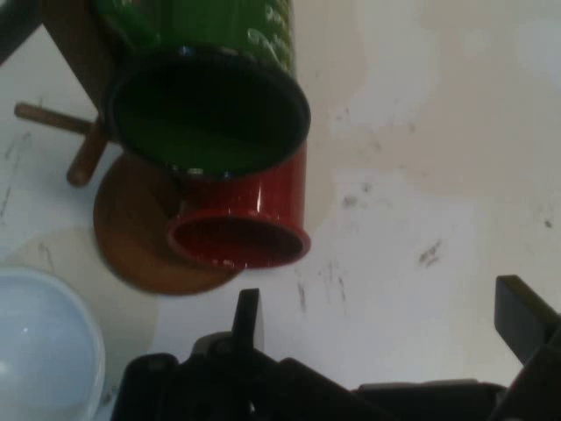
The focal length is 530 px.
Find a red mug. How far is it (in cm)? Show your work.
Location: (242, 208)
Opposite edges: (180, 212), (303, 205)
Span in the image = sqrt((303 - 180)^2 + (212 - 205)^2) = 123 px
Actual span: about 8.8 cm
Depth = focal length * actual span / span in the image = 530 * 8.8 / 123 = 37.9 cm
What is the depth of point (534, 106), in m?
0.512
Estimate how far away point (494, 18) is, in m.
0.565
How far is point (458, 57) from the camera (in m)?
0.543
